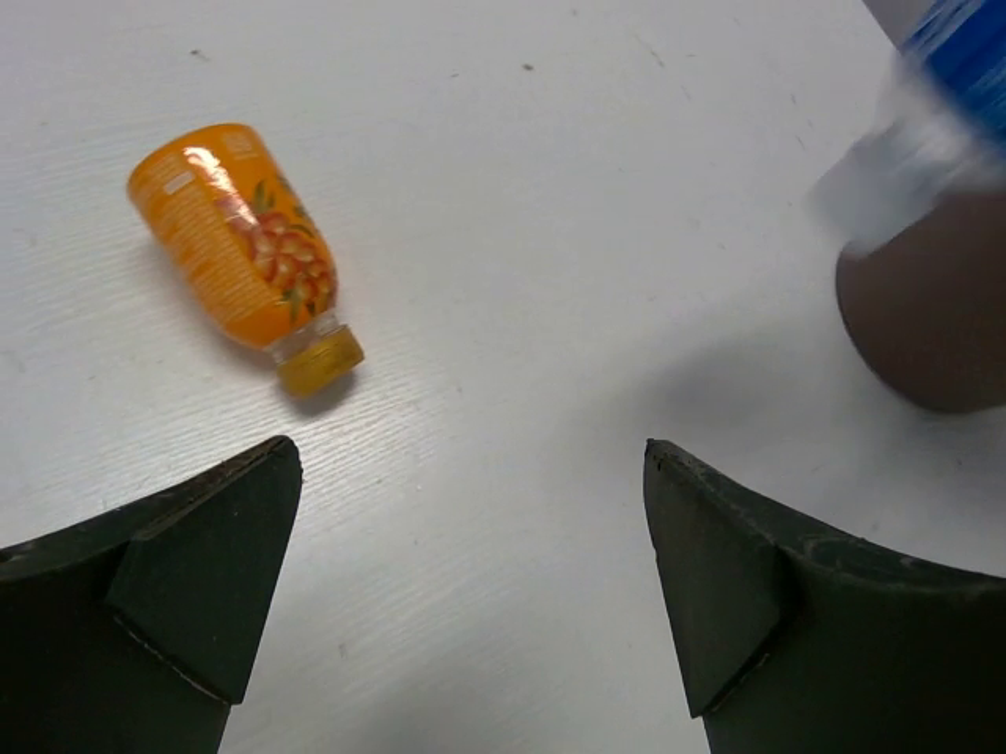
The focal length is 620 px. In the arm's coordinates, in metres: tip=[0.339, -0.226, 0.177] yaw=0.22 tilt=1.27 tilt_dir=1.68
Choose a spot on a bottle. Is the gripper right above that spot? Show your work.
Bottle: at (211, 195)
Where the gripper would land: (371, 535)
Offset right in the picture ≈ -0.084 m
Offset up in the picture ≈ 0.123 m
Picture right, in the arm's axes = (cos(yaw), sin(yaw)) = (cos(0.22), sin(0.22)) = (0.976, 0.218)
Picture up, in the arm's axes = (-sin(yaw), cos(yaw)) = (-0.218, 0.976)
Move = offset right × picture right + offset up × picture up = -0.084 × (0.976, 0.218) + 0.123 × (-0.218, 0.976) = (-0.109, 0.102) m
Goal = tip + move = (0.339, -0.226) + (-0.109, 0.102) = (0.230, -0.124) m
Distance to move = √((-0.109)² + 0.102²) = 0.149 m
Lined up (within 0.02 m)? 0.149 ≥ 0.02, so no
